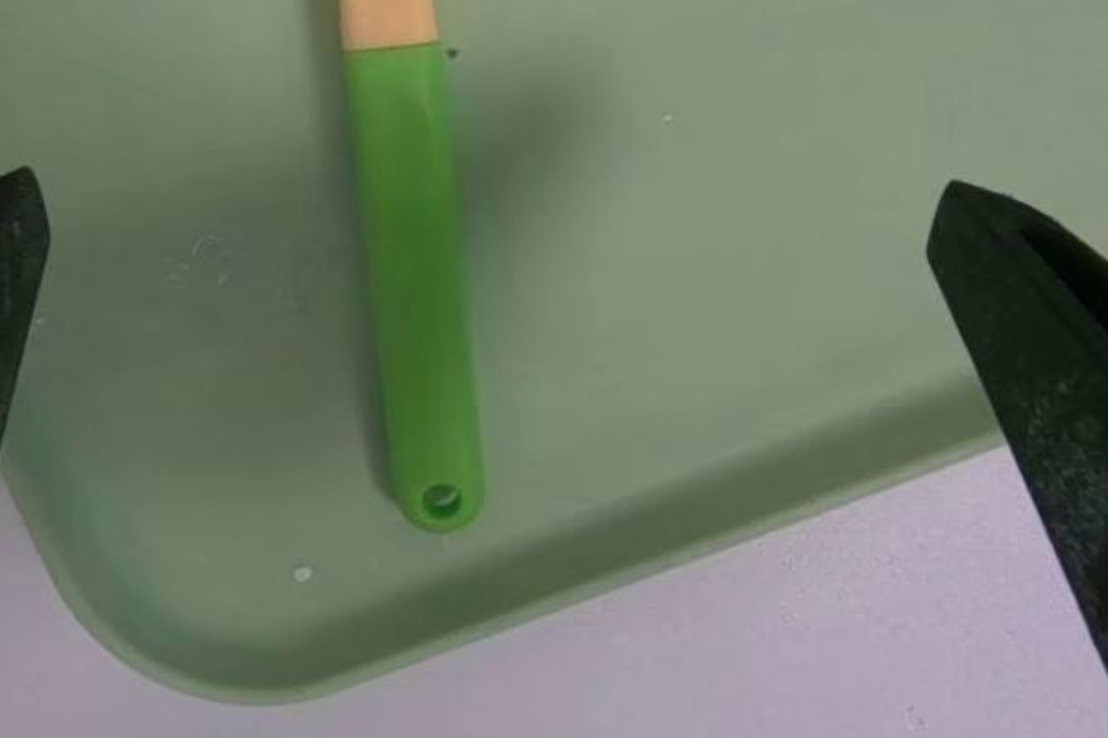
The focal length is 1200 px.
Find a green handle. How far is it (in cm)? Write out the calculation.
Location: (400, 108)
Endpoints: (393, 48), (442, 529)
Span in pixels = √((442 − 393)² + (529 − 48)²) = 483 px
Real span ≈ 7.5 cm
Distance from the camera = focal length × real span / span in pixels = 1200 × 7.5 / 483 = 18.6 cm
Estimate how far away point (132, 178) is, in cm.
18.8
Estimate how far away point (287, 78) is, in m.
0.185
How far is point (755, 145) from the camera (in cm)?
18.7
